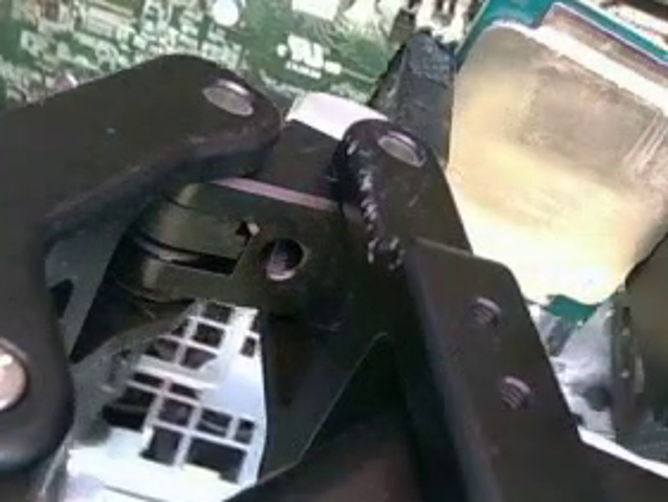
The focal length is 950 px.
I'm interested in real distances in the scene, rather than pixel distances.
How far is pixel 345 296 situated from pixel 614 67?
0.185 ft

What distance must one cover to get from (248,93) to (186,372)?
252 millimetres

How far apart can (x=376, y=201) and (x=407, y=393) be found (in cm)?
2.6

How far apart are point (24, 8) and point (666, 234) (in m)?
0.235

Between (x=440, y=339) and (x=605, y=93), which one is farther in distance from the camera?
(x=605, y=93)

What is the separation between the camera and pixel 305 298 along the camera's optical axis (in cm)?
11.0

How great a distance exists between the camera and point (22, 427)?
6.4cm

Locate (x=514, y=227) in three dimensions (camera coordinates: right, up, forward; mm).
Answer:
(29, 4, 147)

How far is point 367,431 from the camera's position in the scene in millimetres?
79

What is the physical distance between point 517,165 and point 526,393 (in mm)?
68

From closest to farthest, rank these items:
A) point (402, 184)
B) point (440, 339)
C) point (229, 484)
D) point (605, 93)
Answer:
point (440, 339), point (402, 184), point (605, 93), point (229, 484)

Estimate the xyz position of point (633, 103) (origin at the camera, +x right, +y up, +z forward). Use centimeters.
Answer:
(4.3, 2.1, 13.2)

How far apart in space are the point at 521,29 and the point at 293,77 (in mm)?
187

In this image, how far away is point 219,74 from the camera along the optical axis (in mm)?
110

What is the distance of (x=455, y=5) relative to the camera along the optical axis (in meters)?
0.282

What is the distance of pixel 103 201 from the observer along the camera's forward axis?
0.086 metres

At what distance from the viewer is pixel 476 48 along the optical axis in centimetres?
13.2

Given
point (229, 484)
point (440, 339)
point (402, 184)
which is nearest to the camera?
point (440, 339)

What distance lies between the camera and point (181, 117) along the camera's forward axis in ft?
0.326

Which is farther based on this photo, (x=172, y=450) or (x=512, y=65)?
(x=172, y=450)

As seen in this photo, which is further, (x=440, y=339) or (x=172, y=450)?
(x=172, y=450)

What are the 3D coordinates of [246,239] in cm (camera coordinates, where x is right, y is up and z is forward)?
(-0.9, 0.1, 10.7)

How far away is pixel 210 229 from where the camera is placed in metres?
0.104
